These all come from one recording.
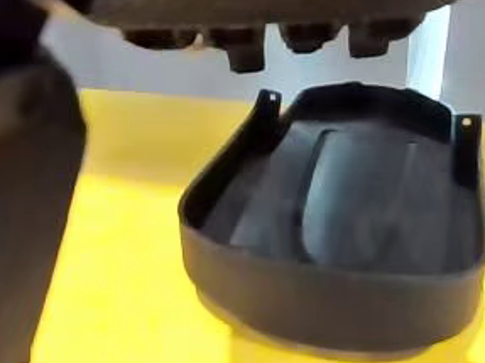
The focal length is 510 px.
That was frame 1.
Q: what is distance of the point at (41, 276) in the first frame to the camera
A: 0.068 meters
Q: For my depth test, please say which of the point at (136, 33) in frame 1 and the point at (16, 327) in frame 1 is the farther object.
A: the point at (136, 33) in frame 1
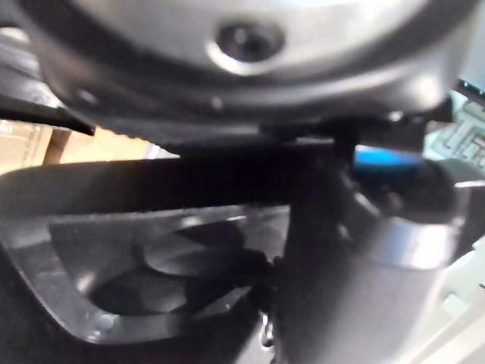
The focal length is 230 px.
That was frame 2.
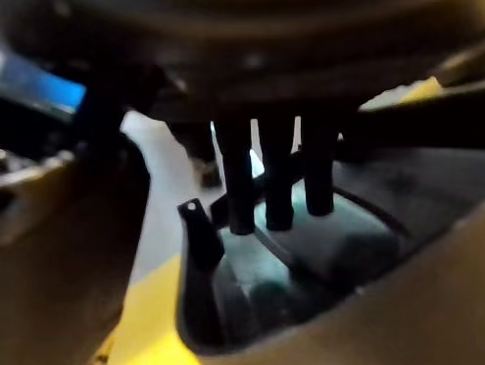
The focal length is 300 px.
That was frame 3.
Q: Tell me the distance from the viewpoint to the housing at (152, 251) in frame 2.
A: 0.082 meters
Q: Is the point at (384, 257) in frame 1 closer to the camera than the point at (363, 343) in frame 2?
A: no
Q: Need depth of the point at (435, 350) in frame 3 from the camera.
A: 0.073 meters
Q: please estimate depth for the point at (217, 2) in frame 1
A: 0.069 meters
